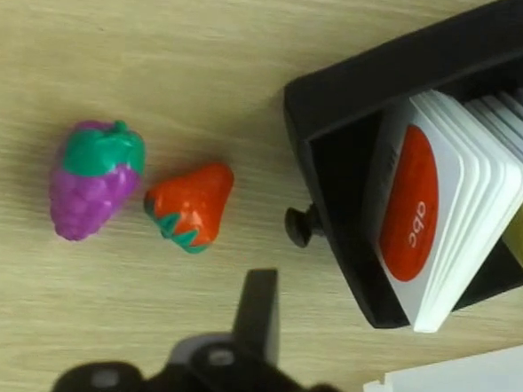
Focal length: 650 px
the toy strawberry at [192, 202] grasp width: 4.2 cm
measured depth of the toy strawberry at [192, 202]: 34.5 cm
